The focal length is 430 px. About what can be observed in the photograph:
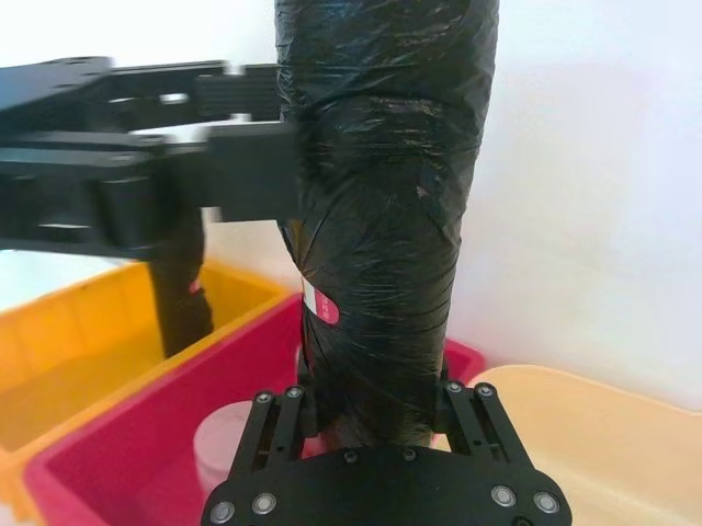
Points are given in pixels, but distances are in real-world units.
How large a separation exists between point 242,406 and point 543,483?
0.610ft

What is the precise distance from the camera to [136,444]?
27.5cm

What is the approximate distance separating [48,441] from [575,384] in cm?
32.7

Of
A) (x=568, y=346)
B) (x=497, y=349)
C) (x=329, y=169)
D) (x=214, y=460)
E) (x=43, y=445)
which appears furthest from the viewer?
(x=497, y=349)

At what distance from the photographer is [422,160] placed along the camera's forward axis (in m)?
0.10

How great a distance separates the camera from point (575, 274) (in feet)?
0.95

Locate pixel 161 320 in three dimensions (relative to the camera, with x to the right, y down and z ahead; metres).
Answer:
(-0.173, 0.053, 0.393)

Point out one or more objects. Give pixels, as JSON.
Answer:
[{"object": "garbage bag", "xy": [384, 218]}]

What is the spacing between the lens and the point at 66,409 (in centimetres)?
35.4

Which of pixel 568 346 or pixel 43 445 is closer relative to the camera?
pixel 43 445

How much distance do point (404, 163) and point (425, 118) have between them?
1.8cm

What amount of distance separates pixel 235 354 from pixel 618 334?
10.82 inches

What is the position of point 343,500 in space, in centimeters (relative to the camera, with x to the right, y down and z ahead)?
(-0.2, 5.6, 10.0)

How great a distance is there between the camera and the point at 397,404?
0.14 metres

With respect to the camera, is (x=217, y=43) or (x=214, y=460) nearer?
(x=214, y=460)

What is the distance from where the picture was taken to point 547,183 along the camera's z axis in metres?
0.28

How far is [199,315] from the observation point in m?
0.40

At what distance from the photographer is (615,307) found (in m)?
0.28
